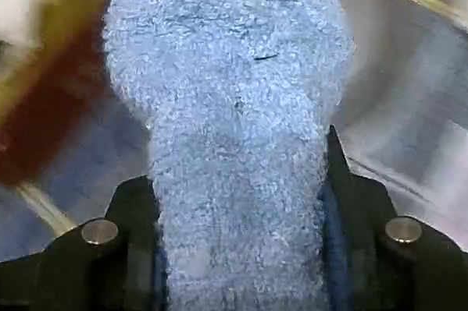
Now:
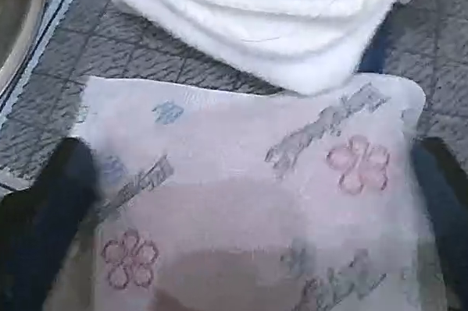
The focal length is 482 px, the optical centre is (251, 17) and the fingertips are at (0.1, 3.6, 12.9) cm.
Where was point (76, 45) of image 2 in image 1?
[444, 104]
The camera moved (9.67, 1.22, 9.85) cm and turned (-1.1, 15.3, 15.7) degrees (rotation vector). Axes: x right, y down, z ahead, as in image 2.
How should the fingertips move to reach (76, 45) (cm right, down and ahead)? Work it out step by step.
Match in image 1: (444, 104)
Lens distortion: too large to triangulate
Depth ≈ 14.3 cm
Right of the camera ≈ -5.4 cm
Down from the camera ≈ 0.9 cm
Offset = (right, down, depth) - fingertips = (-5.4, 0.9, 14.3) - (0.1, 3.6, 12.9) = (-5.5, -2.7, 1.4) cm
Would the fingertips close on that exact spot? no
